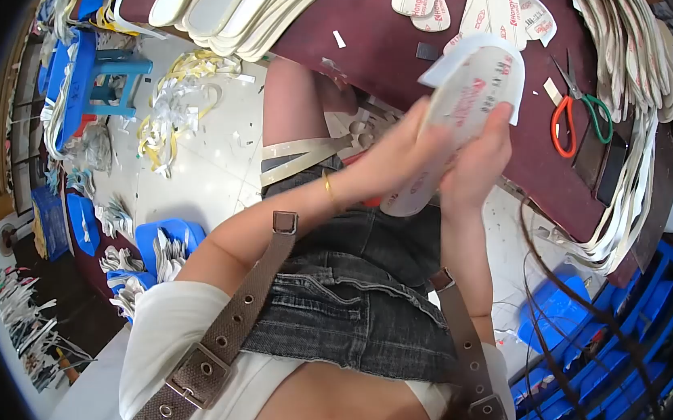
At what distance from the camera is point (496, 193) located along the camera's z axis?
3.171ft

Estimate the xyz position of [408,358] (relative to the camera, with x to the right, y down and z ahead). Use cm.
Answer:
(5.9, 12.7, 17.7)

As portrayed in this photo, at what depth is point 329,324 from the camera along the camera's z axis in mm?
183

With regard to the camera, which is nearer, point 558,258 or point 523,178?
point 523,178

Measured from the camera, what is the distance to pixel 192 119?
3.409 ft

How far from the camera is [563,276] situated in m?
1.023

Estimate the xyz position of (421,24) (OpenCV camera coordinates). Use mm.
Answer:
(112, -254, 253)

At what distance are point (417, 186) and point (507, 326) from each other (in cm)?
153.9

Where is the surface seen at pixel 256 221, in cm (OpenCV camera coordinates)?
(-9.3, 1.3, 27.8)

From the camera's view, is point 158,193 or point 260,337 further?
point 158,193

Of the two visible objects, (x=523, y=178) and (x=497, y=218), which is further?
(x=497, y=218)

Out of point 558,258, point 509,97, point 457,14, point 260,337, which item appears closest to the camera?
point 260,337

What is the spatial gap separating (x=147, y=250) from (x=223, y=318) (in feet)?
5.092

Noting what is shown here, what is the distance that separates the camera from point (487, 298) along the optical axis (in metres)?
0.282

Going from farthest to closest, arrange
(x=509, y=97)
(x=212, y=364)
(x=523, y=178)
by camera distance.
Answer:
(x=523, y=178)
(x=509, y=97)
(x=212, y=364)

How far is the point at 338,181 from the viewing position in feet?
0.834

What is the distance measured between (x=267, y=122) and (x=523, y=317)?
1.712 metres

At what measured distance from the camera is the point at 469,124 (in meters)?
0.204

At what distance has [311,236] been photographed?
0.382 meters

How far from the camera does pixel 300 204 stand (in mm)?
266

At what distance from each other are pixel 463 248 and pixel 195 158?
1263mm

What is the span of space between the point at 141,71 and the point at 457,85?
1696 mm

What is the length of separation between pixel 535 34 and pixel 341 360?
482 millimetres
